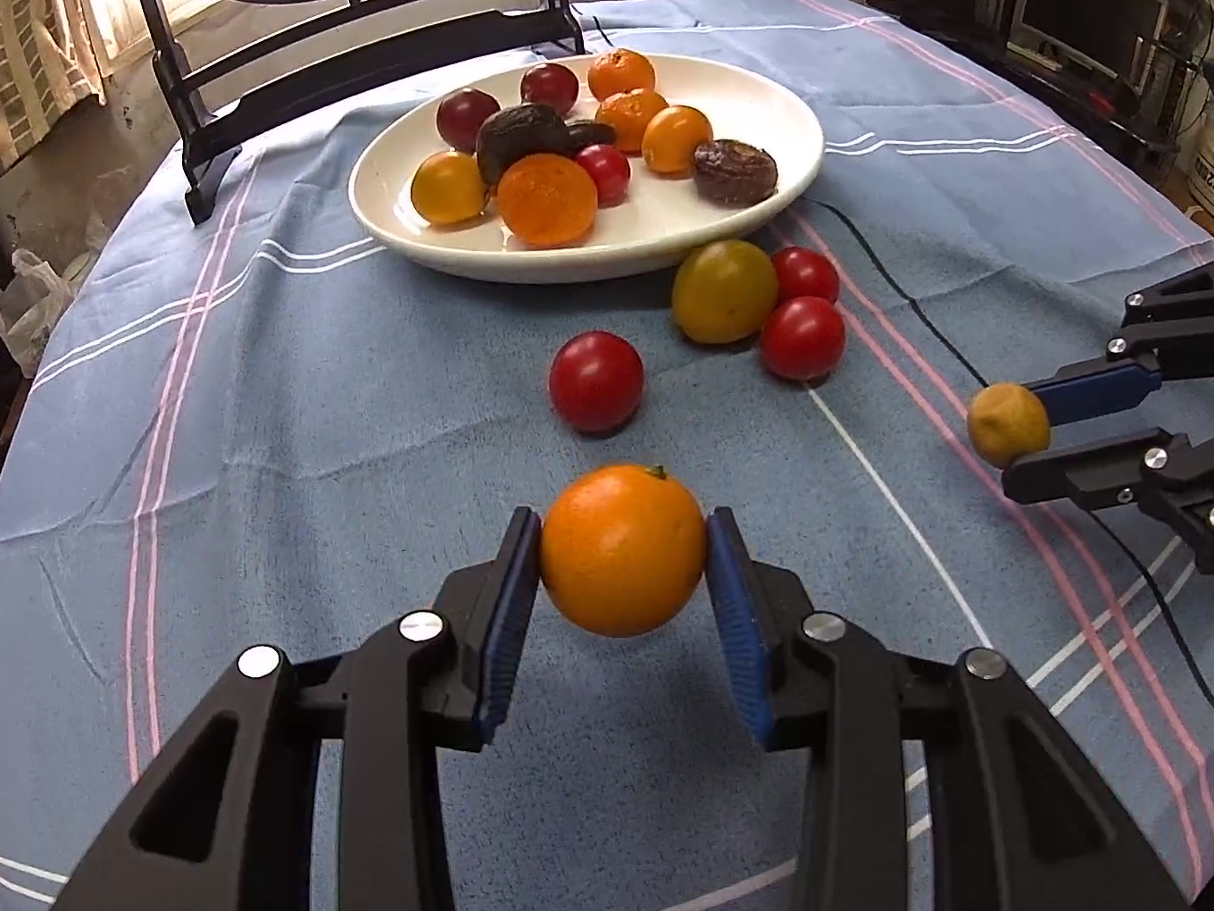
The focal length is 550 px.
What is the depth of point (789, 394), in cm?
19.1
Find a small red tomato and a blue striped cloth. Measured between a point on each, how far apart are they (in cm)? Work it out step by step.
Small red tomato: pixel (804, 338), depth ≈ 17.8 cm
Blue striped cloth: pixel (273, 423), depth ≈ 18.6 cm
Offset in the image plane ≈ 20.2 cm
Depth offset = 18.6 - 17.8 = 0.8 cm
Total distance = sqrt(offset in the image plane^2 + depth offset^2) = sqrt(20.2^2 + 0.8^2) = 20.2 cm
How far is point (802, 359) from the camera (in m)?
0.18
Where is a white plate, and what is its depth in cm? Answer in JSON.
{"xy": [789, 125], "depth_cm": 27.5}
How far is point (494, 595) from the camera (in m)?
0.09
